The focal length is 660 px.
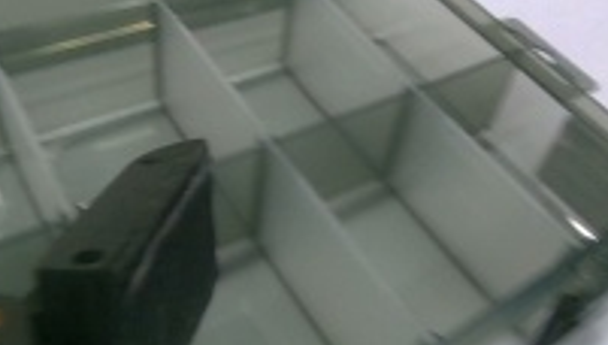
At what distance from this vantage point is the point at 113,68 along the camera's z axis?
203mm

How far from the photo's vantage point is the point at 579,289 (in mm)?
160

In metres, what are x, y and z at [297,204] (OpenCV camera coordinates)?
(-0.001, 0.008, 0.160)

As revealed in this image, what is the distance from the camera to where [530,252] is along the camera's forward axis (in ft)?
0.550

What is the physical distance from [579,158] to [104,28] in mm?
149

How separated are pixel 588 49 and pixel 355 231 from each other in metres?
0.155

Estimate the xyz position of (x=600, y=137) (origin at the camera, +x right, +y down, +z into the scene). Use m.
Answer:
(0.090, -0.011, 0.193)

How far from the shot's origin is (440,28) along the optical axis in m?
0.227

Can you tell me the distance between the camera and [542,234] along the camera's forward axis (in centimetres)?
16.2

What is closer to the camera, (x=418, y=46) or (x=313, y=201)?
(x=313, y=201)

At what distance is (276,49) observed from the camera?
0.236 m

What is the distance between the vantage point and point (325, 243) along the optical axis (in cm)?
15.5

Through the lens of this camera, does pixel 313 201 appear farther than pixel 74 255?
Yes

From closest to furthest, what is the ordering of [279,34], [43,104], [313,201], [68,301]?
[68,301] → [313,201] → [43,104] → [279,34]

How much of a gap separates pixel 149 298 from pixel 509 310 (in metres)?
0.098

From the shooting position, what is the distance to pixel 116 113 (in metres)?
0.215

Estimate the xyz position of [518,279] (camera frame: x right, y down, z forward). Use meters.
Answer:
(0.058, 0.029, 0.175)

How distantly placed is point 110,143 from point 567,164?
14.4 centimetres

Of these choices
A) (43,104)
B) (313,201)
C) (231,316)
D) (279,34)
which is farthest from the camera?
(279,34)

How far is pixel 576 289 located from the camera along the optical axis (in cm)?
16.0

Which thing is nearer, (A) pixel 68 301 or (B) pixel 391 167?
(A) pixel 68 301

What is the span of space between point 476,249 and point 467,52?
0.232 ft
